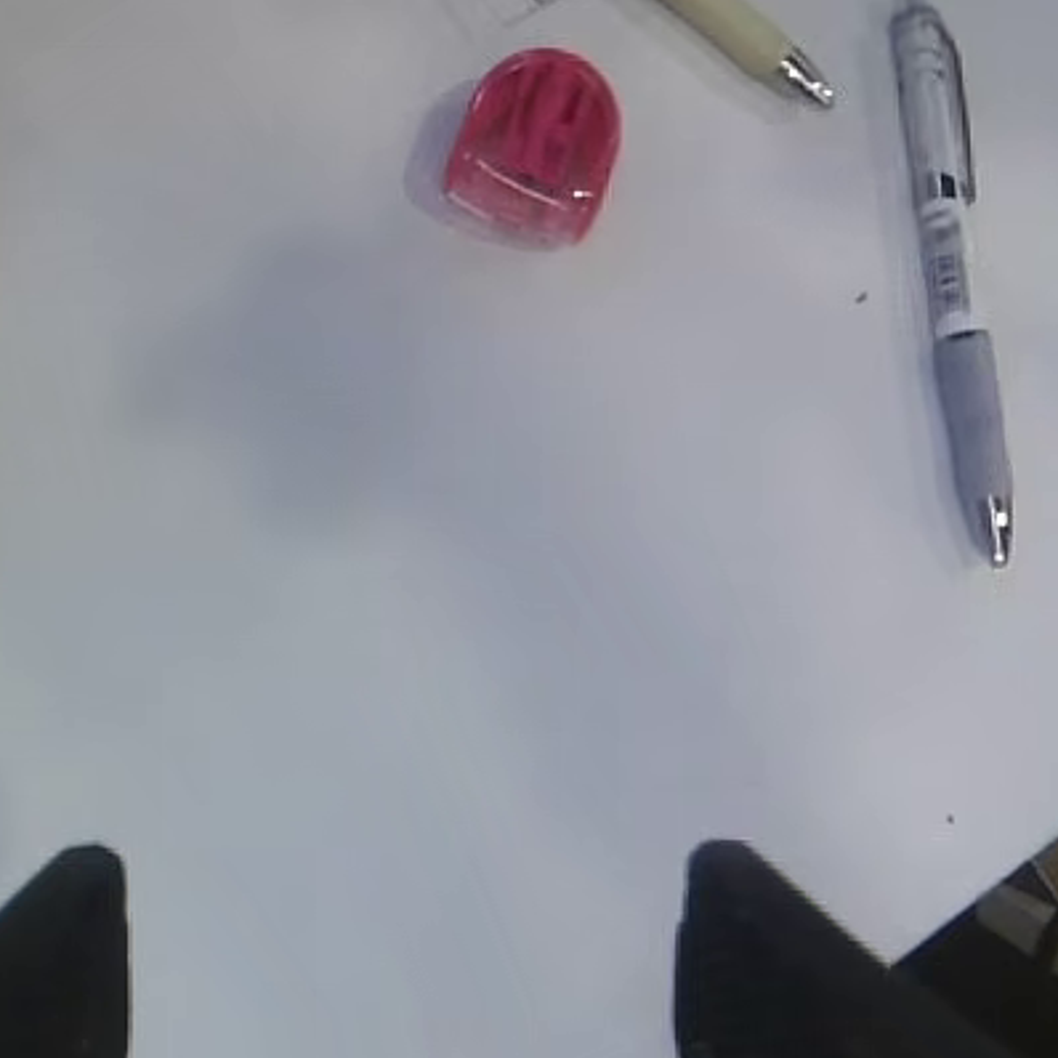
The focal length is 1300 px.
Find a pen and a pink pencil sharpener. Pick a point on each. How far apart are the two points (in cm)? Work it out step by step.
Pen: pixel (926, 51), depth ≈ 32.0 cm
Pink pencil sharpener: pixel (535, 144), depth ≈ 29.8 cm
Gap across the image ≈ 10.1 cm
Depth gap = 32.0 - 29.8 = 2.2 cm
Straight-line distance = √(gap across the image² + depth gap²) = √(10.1² + 2.2²) = 10.3 cm
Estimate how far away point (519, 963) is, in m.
0.287
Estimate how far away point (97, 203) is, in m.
0.302
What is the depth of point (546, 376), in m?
0.307
